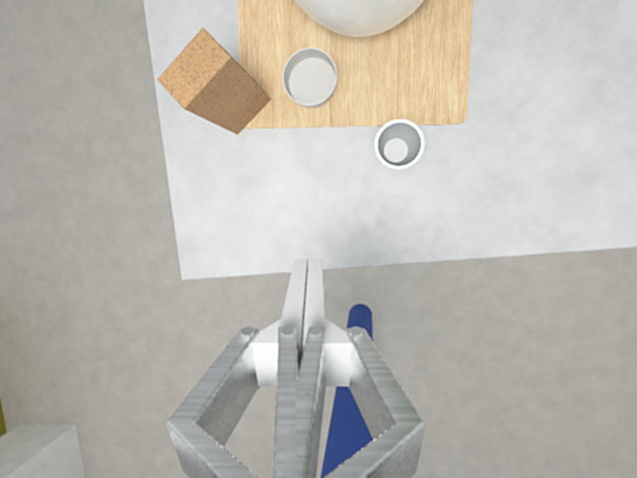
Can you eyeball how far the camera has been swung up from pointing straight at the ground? around 10°
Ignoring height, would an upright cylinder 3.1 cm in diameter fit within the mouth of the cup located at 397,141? yes
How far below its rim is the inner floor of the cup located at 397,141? around 5.5 cm
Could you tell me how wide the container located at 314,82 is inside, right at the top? around 6.7 cm
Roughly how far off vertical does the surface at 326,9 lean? around 2°
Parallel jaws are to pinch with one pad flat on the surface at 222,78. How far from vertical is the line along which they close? around 90°
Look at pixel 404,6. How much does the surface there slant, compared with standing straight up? around 5°
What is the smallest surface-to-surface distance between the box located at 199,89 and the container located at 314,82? around 2.5 cm
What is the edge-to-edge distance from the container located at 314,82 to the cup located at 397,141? around 8.0 cm
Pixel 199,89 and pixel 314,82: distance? around 17.9 cm
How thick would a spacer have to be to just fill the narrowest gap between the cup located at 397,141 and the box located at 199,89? around 15.5 cm
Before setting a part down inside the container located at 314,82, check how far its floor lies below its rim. around 2.3 cm
